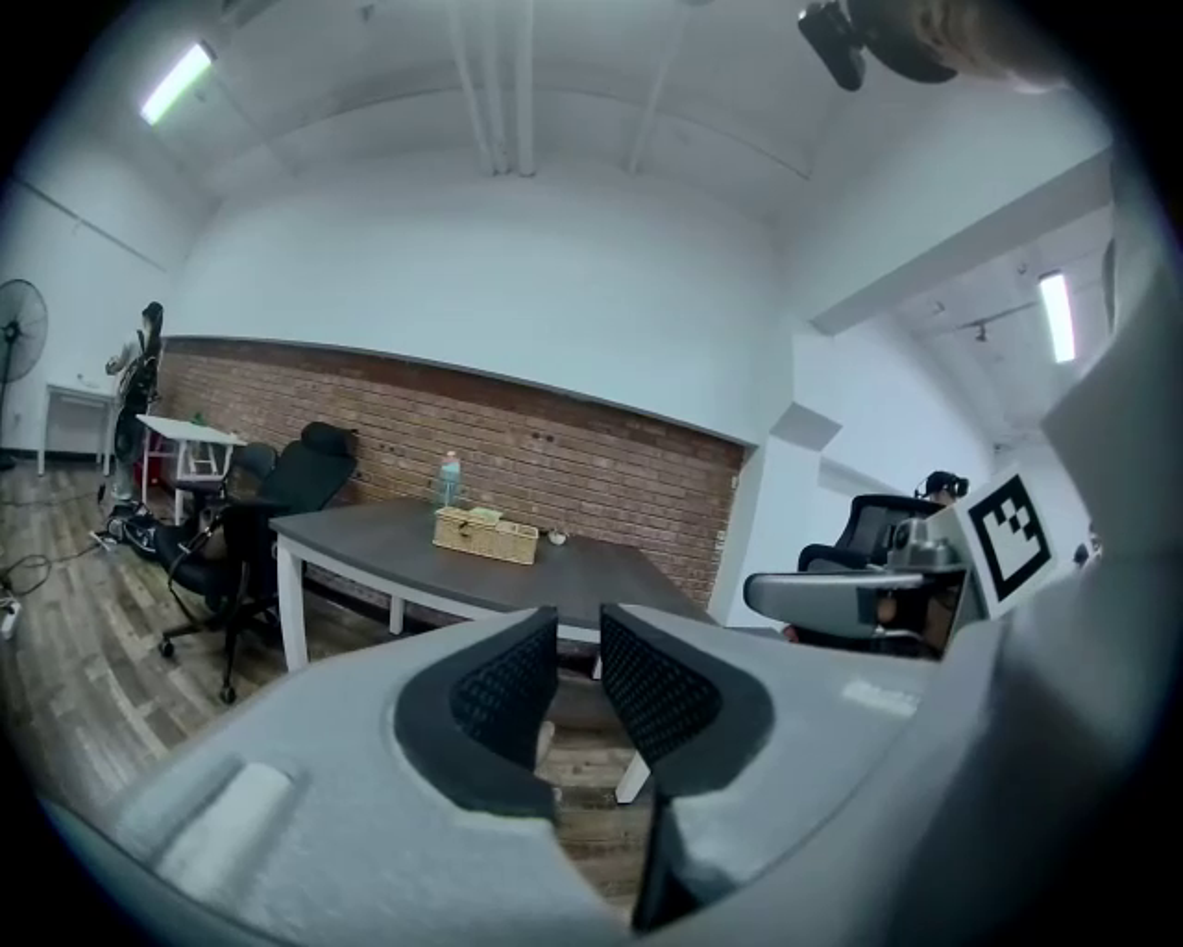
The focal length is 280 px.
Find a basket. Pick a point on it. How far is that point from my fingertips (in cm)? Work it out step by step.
Where the fingertips would meet: pixel (608, 598), depth: about 11.0 cm
Basket: pixel (466, 531), depth: about 77.7 cm
Forward = object depth - fingertip depth = 77.7 - 11.0 = 66.7 cm
Right of the fingertips: about -37.2 cm
Down from the fingertips: about 12.8 cm
Total distance = sqrt(forward^2 + right^2 + down^2) = sqrt(66.7^2 + (-37.2)^2 + 12.8^2) = 77.4 cm
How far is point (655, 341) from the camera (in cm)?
131.7
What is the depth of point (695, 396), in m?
1.34
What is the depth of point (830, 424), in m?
1.23
